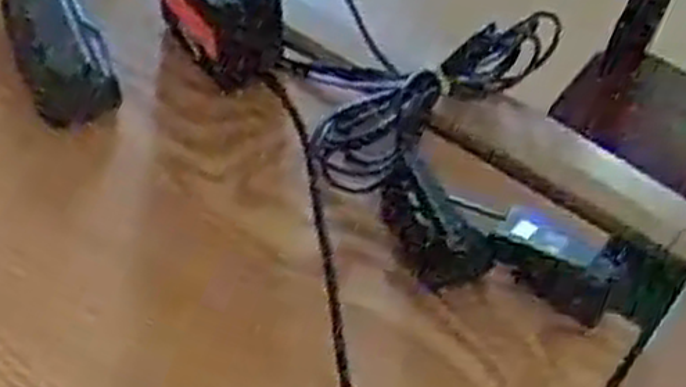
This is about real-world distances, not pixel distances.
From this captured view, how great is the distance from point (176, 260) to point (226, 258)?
2.8cm

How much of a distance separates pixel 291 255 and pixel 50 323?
0.14m

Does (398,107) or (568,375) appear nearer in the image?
(568,375)

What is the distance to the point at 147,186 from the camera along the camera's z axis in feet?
2.13

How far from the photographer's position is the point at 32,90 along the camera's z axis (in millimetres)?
670

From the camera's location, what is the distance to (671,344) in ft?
1.96

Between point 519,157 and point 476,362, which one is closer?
point 476,362

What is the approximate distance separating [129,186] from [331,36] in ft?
0.65

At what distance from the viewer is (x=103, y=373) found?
57.6cm

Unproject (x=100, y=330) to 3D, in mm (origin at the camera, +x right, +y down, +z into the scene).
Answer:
(-130, 74, 592)

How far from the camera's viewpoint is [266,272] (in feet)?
2.02

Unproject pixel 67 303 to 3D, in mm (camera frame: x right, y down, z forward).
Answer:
(-150, 60, 601)

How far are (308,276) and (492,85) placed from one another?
0.18m

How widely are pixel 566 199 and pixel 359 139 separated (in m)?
0.12

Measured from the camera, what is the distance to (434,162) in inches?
24.73

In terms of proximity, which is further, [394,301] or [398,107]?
[398,107]

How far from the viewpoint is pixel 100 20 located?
2.324 feet

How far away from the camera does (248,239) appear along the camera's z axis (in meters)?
0.63

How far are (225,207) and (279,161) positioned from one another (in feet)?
0.14

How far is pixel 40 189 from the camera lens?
0.64 meters

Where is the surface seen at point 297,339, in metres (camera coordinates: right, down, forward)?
(-0.024, 0.078, 0.590)
